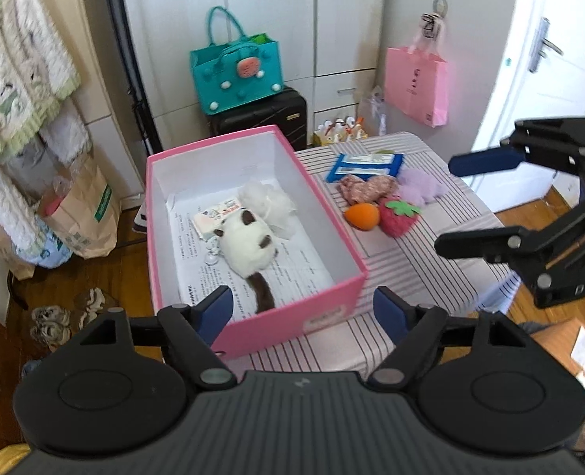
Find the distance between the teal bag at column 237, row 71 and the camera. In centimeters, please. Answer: About 81.9 cm from the camera.
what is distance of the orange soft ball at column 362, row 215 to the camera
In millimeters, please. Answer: 425 mm or so.
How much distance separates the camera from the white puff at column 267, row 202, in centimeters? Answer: It's roughly 41.7 cm from the lens.
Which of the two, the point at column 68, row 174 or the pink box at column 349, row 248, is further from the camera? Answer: That would be the point at column 68, row 174.
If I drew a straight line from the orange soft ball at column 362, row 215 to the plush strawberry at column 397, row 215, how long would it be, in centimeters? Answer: Best guess: 5.3 cm.
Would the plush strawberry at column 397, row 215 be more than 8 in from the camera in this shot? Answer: yes
